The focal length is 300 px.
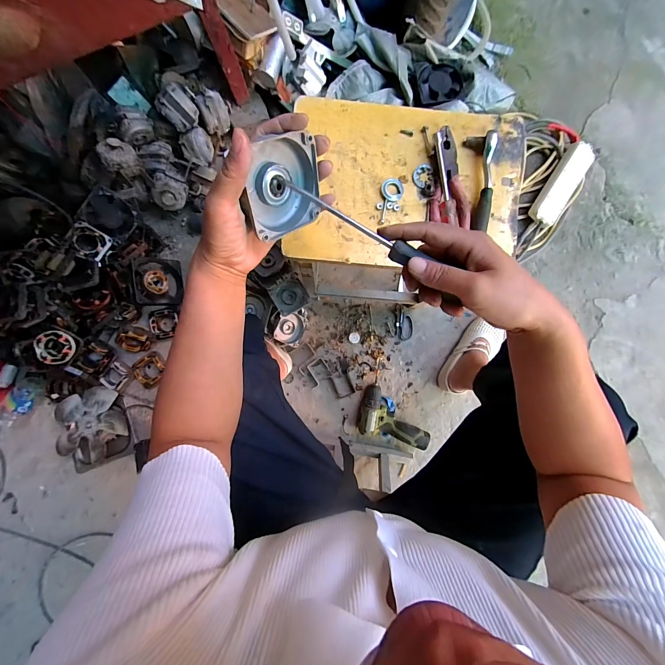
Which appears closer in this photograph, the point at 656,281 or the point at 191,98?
the point at 191,98

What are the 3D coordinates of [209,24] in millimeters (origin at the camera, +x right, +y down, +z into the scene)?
(-248, -622, 614)

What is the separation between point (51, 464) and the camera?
0.831m

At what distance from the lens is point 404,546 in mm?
283

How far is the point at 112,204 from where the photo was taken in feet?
2.535

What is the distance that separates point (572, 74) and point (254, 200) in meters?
1.221

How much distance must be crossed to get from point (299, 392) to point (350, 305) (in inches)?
11.18

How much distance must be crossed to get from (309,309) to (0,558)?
107.2 centimetres

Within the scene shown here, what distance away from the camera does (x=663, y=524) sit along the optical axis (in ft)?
2.794

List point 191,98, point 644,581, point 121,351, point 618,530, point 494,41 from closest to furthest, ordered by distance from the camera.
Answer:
point 644,581, point 618,530, point 191,98, point 121,351, point 494,41

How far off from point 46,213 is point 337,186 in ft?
2.668

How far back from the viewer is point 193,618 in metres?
0.161

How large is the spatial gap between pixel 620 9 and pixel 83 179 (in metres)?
1.605

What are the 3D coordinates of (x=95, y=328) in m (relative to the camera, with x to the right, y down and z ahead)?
(-0.593, -0.011, 0.760)

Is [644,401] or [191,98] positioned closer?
[191,98]

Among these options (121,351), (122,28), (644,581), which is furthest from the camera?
(121,351)

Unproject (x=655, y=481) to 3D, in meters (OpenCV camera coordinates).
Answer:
(0.915, 0.421, 0.860)

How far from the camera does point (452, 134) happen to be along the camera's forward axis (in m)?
0.433

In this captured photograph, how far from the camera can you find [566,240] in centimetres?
88.5

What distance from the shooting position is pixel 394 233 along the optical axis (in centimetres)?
27.4

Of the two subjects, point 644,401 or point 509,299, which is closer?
point 509,299

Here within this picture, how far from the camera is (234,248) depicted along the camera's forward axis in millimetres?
275

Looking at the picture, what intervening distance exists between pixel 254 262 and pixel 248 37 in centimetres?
70.0
